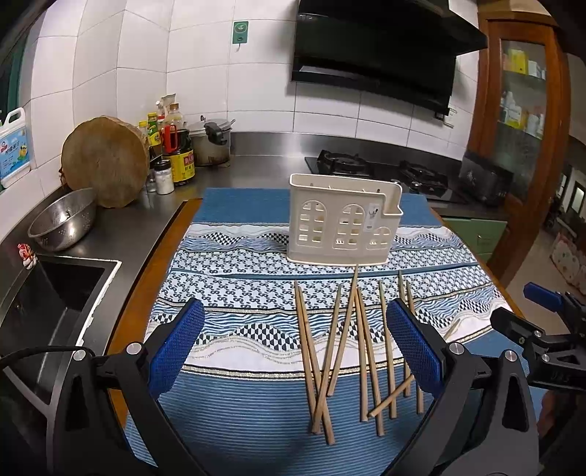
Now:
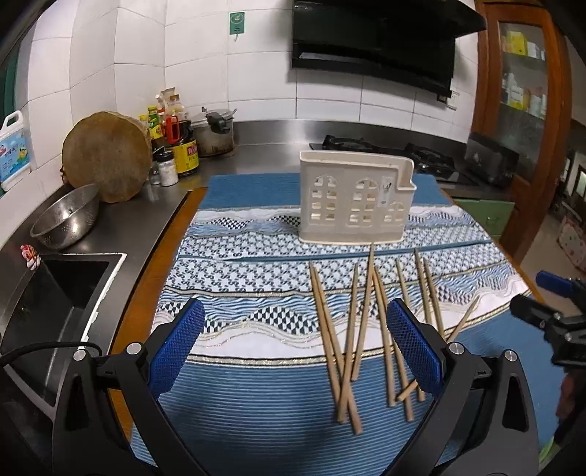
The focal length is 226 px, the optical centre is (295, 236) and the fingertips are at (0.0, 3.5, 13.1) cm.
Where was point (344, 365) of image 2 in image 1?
[321, 381]
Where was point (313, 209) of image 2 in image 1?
[301, 231]
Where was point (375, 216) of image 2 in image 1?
[361, 239]
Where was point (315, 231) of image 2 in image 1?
[302, 252]
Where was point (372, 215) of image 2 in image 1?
[358, 239]
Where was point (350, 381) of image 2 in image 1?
[326, 396]
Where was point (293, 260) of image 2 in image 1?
[280, 279]
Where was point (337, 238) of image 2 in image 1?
[323, 259]
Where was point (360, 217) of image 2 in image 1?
[346, 240]
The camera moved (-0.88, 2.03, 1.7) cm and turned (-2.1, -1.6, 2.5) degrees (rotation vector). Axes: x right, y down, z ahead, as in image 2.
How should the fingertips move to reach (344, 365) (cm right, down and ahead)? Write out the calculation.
Same point in image 1: (321, 381)
Lens distortion: too large to triangulate
Depth by eye ≈ 21.5 cm
Right of the camera ≈ 5.4 cm
Down from the camera ≈ 14.1 cm
Offset = (right, down, depth) − fingertips = (5.4, 14.1, 21.5) − (0.0, 3.5, 13.1) = (5.4, 10.6, 8.4) cm
Is that point where the fingertips would close? no
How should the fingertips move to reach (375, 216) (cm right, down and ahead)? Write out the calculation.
Same point in image 1: (361, 239)
Lens distortion: too large to triangulate
Depth by eye ≈ 35.2 cm
Right of the camera ≈ 13.2 cm
Down from the camera ≈ -3.4 cm
Offset = (right, down, depth) − fingertips = (13.2, -3.4, 35.2) − (0.0, 3.5, 13.1) = (13.2, -6.9, 22.1) cm
Is that point where the fingertips would close? no
